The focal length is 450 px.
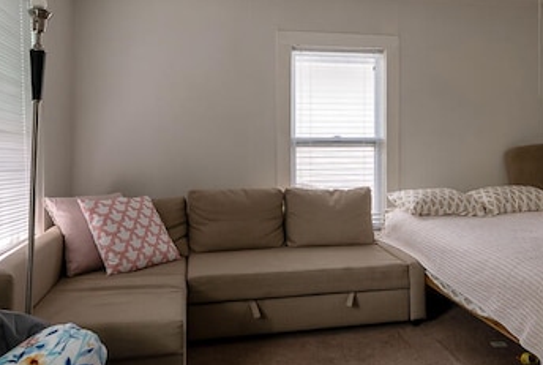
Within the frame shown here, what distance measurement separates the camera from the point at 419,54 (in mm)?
3920

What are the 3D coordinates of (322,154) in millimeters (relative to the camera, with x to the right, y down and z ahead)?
(451, -257, 3904)

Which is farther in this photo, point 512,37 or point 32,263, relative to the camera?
point 512,37

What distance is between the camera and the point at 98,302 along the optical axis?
2.30 meters

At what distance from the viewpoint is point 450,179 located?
402 cm

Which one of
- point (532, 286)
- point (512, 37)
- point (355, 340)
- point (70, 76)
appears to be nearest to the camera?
point (532, 286)

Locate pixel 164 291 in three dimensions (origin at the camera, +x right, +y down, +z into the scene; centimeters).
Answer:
(-56, 57, 245)

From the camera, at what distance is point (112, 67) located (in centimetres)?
353

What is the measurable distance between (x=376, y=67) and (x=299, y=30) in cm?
78

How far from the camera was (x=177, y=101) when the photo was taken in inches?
143

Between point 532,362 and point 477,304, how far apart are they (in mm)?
405

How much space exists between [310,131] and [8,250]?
7.75 ft

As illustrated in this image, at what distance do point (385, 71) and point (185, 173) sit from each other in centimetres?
193

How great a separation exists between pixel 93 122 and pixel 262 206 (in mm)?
1475

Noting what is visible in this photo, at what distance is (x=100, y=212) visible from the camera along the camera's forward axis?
2.83 metres

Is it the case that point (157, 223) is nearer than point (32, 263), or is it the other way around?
point (32, 263)

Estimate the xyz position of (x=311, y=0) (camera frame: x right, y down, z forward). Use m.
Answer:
(0.35, -1.56, 3.75)

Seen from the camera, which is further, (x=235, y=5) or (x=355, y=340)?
(x=235, y=5)

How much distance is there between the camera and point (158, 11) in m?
3.56

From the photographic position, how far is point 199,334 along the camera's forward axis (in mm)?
2780

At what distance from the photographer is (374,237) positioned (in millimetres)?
3641

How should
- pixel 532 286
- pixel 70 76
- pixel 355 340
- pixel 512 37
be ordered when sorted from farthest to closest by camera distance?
1. pixel 512 37
2. pixel 70 76
3. pixel 355 340
4. pixel 532 286

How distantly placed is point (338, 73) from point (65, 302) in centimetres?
273
